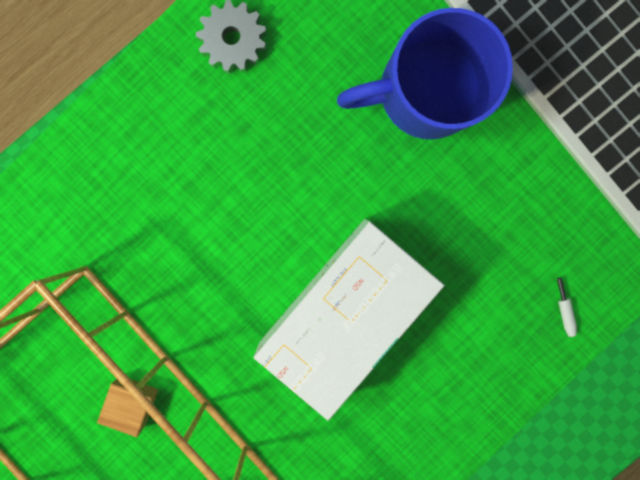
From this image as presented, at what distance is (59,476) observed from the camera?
712mm

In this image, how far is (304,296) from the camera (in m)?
0.644

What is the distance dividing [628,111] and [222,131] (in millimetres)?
310

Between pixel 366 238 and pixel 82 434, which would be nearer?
pixel 366 238

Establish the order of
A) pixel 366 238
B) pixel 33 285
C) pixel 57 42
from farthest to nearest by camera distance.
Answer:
pixel 57 42
pixel 366 238
pixel 33 285

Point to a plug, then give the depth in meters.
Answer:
(566, 311), 0.698 meters

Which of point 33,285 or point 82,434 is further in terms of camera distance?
point 82,434

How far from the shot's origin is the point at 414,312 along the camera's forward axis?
0.633m

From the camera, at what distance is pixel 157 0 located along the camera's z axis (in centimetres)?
141.4

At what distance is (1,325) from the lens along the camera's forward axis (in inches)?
24.27

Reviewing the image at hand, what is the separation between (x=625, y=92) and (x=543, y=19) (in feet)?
0.273

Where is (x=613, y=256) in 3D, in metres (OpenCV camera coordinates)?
(0.230, 0.013, 0.705)

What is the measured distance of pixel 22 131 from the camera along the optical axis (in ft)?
4.671

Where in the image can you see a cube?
(125, 409)

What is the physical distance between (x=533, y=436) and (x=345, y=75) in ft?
1.051

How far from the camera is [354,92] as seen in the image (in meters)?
0.607

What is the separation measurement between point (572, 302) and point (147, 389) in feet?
1.111

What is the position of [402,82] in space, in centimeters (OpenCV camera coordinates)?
(6.4, -12.1, 69.4)

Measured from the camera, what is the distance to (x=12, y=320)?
0.639m
